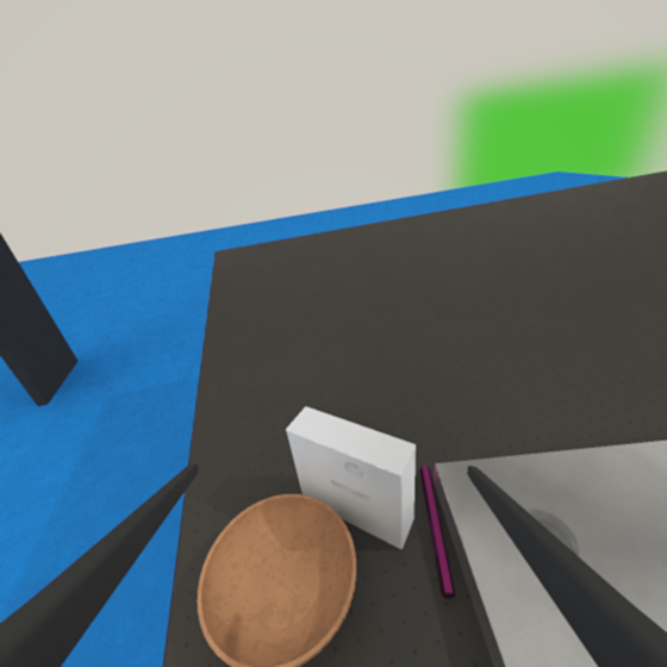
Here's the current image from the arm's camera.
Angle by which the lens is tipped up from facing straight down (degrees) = 59
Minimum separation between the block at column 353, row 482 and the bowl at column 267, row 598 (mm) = 6
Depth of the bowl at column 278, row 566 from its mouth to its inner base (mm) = 20
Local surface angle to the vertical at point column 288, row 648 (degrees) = 57
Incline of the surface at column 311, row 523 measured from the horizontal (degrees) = 38
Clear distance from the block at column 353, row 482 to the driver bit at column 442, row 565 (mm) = 9
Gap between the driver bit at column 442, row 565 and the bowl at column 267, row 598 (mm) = 47
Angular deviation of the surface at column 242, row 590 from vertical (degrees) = 66
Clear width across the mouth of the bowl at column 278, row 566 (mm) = 81
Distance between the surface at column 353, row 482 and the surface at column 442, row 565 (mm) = 67
